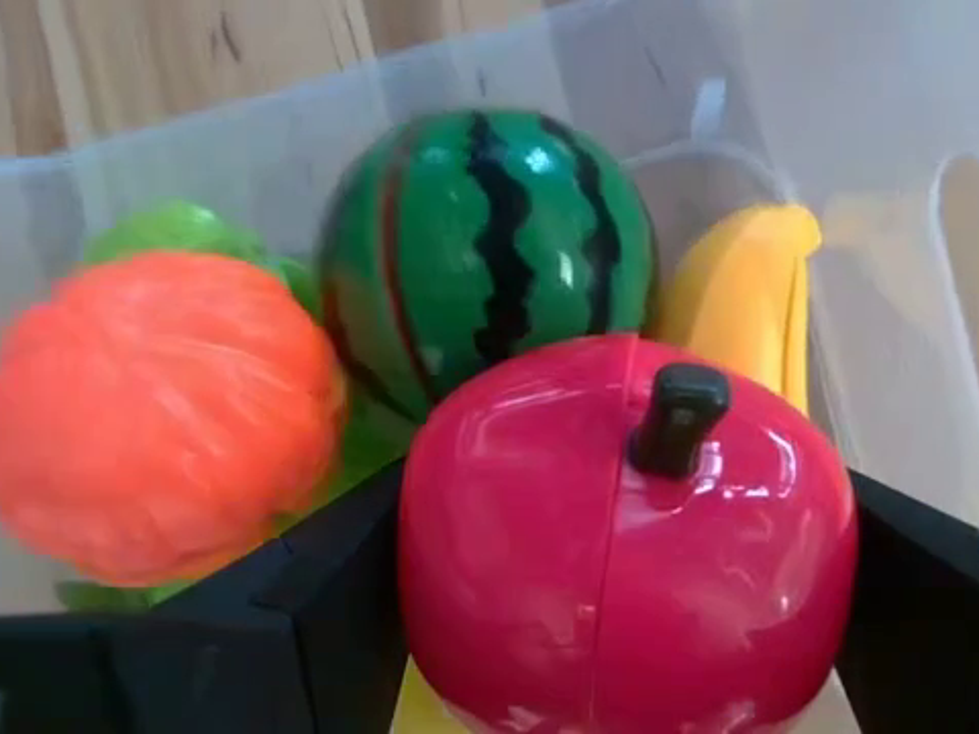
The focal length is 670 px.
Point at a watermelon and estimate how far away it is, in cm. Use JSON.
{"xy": [484, 241], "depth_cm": 8.9}
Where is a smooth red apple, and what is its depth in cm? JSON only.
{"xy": [629, 541], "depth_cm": 6.8}
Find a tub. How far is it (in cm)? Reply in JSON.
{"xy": [971, 227], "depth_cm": 15.1}
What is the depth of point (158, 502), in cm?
8.4
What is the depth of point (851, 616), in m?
0.084
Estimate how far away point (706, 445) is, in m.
0.073
